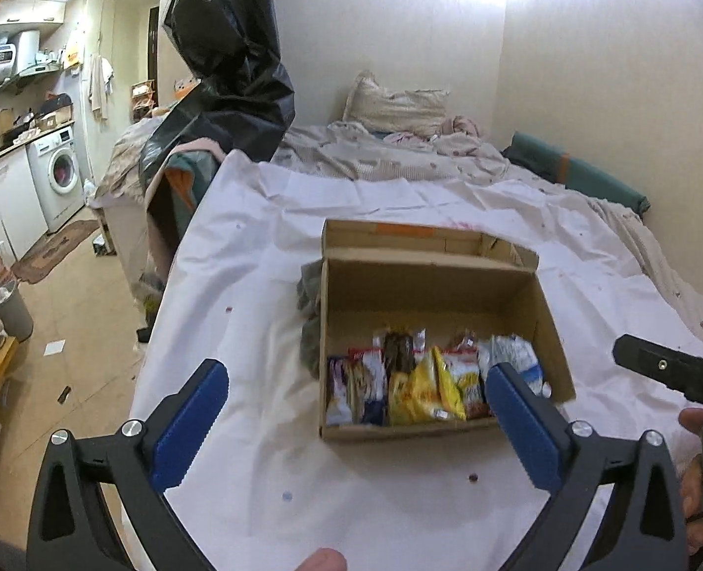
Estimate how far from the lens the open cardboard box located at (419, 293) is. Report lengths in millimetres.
about 388 millimetres
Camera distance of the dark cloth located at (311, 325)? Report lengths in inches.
about 16.5 inches
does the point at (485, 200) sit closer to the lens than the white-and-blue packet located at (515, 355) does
no
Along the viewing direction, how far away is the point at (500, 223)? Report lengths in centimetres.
about 72.9 centimetres
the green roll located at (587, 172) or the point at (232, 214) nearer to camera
the point at (232, 214)
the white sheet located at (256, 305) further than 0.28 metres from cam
yes
